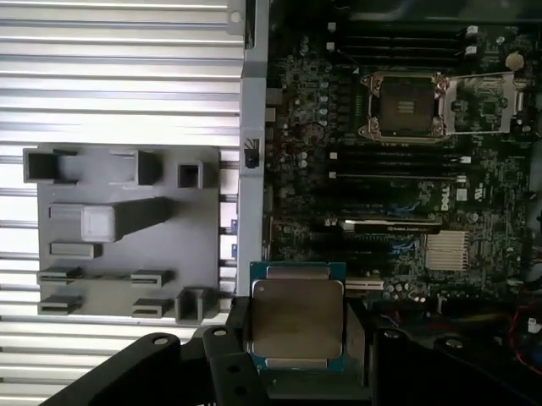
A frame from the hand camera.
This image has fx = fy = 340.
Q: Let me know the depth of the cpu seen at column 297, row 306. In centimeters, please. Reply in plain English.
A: In this image, the depth of the cpu seen at column 297, row 306 is roughly 15.6 centimeters.
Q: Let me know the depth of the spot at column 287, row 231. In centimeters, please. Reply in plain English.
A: In this image, the depth of the spot at column 287, row 231 is roughly 37.8 centimeters.
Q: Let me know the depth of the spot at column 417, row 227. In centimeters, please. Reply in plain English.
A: In this image, the depth of the spot at column 417, row 227 is roughly 30.7 centimeters.
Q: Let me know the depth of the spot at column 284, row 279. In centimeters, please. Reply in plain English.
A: In this image, the depth of the spot at column 284, row 279 is roughly 15.6 centimeters.
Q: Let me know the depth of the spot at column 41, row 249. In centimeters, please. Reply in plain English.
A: In this image, the depth of the spot at column 41, row 249 is roughly 40.2 centimeters.
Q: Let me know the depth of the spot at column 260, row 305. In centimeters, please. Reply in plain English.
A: In this image, the depth of the spot at column 260, row 305 is roughly 15.7 centimeters.
